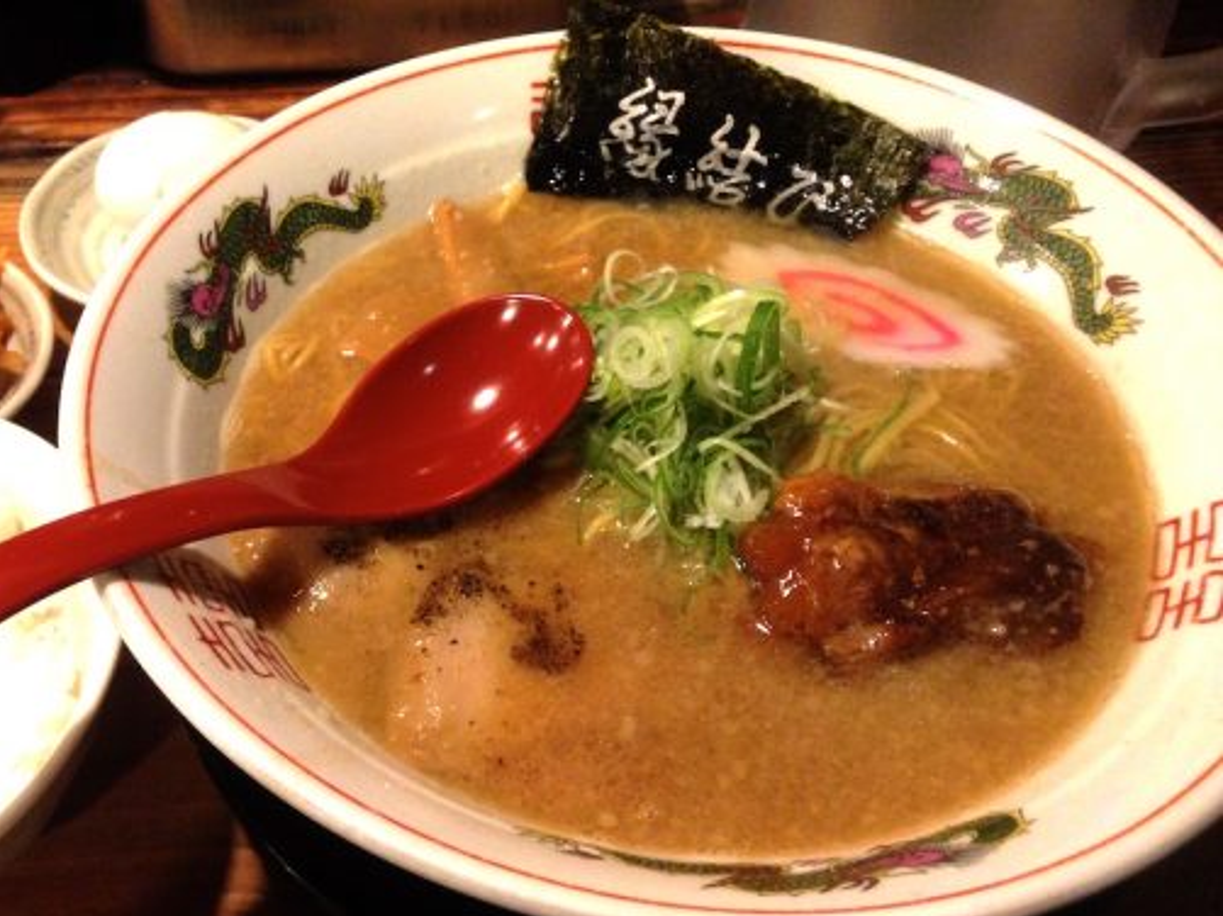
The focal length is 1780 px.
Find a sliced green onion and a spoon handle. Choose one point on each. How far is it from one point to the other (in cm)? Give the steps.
Sliced green onion: pixel (690, 403), depth ≈ 36.3 cm
Spoon handle: pixel (1, 590), depth ≈ 29.4 cm
Offset across the image ≈ 12.7 cm
Depth offset = 36.3 - 29.4 = 6.9 cm
Distance = sqrt(offset across the image^2 + depth offset^2) = sqrt(12.7^2 + 6.9^2) = 14.5 cm
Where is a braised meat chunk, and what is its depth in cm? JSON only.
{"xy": [909, 571], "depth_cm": 33.6}
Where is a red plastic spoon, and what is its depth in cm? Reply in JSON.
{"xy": [339, 478], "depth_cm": 34.3}
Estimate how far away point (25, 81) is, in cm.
53.8
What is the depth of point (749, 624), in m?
0.35
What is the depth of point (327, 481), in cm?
34.1
